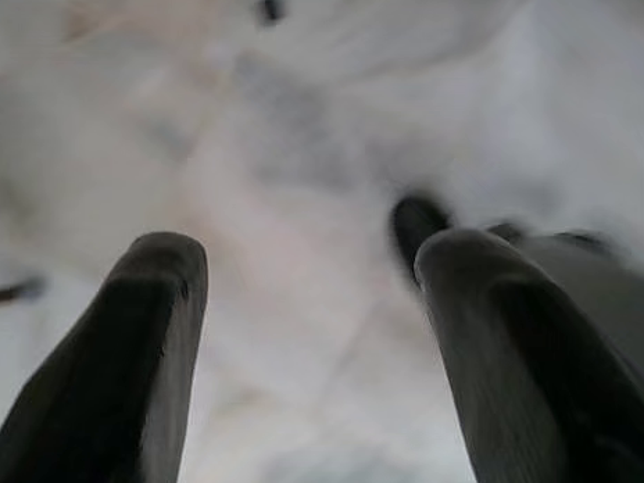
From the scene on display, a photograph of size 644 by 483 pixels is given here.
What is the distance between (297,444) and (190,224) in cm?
29.3

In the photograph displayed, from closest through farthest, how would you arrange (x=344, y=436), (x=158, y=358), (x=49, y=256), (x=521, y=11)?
(x=158, y=358), (x=521, y=11), (x=344, y=436), (x=49, y=256)

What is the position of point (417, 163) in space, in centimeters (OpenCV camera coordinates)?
(10.3, -8.6, 62.5)

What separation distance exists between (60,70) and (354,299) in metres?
0.501

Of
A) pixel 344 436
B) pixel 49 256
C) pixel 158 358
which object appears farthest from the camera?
pixel 49 256

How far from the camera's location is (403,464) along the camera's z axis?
26.09 inches

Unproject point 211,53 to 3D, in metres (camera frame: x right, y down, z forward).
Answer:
(-0.128, -0.219, 0.643)

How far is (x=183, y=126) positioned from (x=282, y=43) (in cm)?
15.4

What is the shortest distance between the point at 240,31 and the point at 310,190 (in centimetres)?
19.8

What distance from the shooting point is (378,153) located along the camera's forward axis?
62.9 cm

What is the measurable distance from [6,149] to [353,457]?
2.041ft

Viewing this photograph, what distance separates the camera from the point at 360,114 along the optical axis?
24.65 inches

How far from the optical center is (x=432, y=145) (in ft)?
2.036

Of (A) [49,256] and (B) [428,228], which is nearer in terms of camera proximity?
(B) [428,228]

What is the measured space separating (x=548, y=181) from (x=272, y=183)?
0.977ft

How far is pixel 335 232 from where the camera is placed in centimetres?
64.5

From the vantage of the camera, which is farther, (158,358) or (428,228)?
(428,228)

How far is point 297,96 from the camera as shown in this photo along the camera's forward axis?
63.1cm

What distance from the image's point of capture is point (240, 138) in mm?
649

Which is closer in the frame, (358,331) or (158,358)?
(158,358)

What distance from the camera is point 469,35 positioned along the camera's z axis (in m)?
0.603

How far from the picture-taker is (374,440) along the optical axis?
664mm

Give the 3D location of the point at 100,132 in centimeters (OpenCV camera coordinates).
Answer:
(-29.2, -14.4, 72.3)
